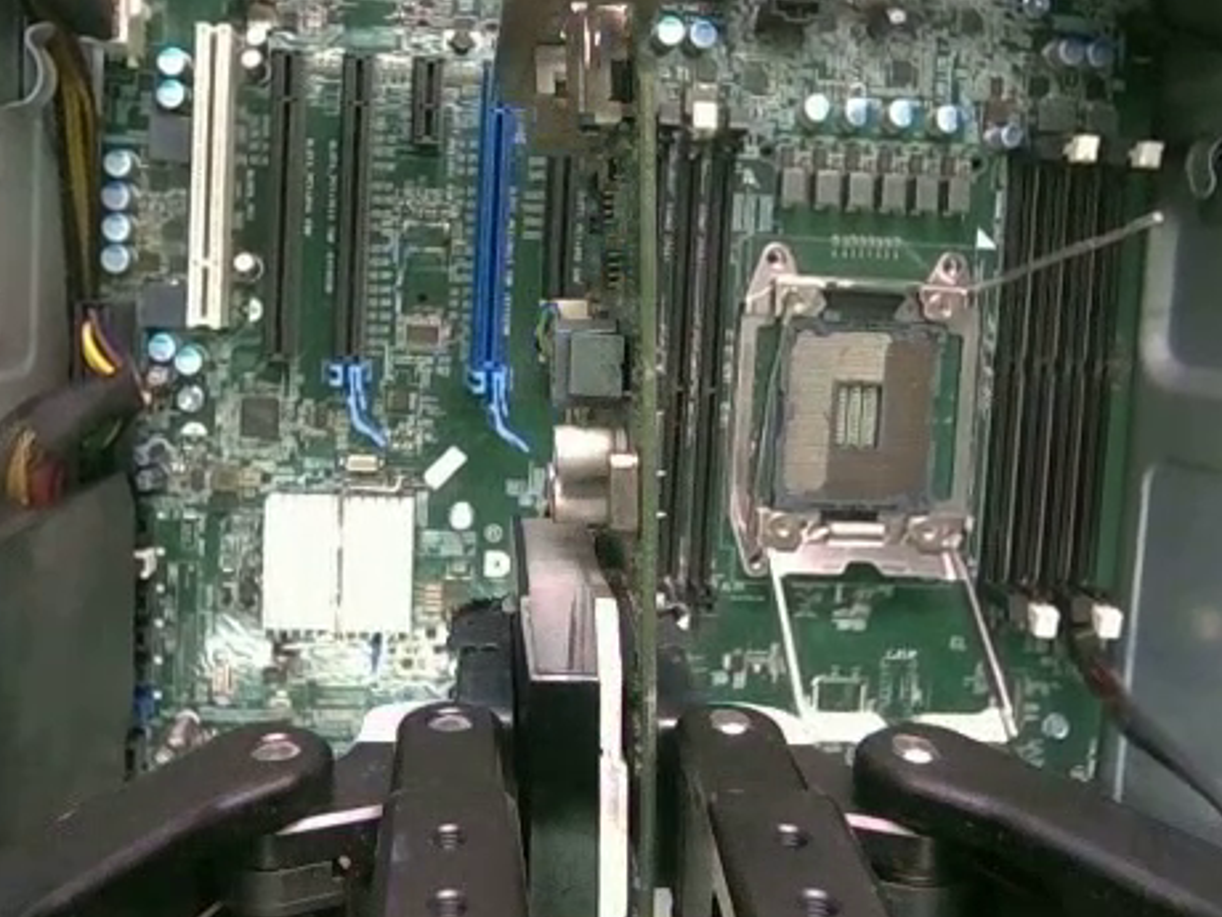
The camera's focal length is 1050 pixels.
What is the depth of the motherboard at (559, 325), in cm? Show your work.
True span ≈ 30.8 cm
Edges: (135, 322), (1131, 331)
Span in the image = √((1131 - 135)² + (331 - 322)²) = 996 px
Distance from the camera = focal length × true span / span in the image = 1050 × 30.8 / 996 = 32.5 cm
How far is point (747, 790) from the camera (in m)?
0.093
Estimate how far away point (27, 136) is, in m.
0.273
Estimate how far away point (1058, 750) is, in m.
0.337
